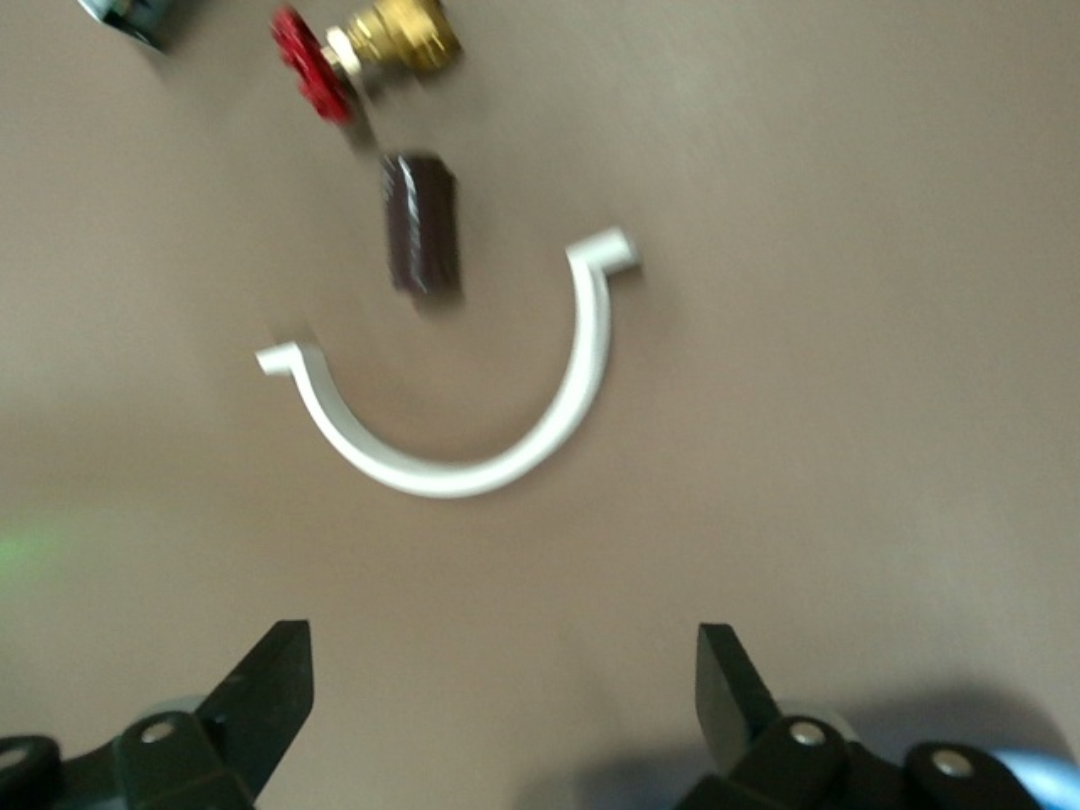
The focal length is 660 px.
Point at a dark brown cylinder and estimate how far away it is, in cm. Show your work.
Position in the image: (419, 221)
Edges: (387, 230), (456, 225)
Apparent span = √((456 - 387)² + (230 - 225)²) = 69 px
Physical span ≈ 3.4 cm
Distance = focal length × physical span / apparent span = 660 × 3.4 / 69 = 32.5 cm
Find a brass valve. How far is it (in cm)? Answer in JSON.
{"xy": [380, 41], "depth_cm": 29.6}
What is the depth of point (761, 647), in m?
0.300
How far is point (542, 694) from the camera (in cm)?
33.7
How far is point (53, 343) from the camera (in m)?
0.411
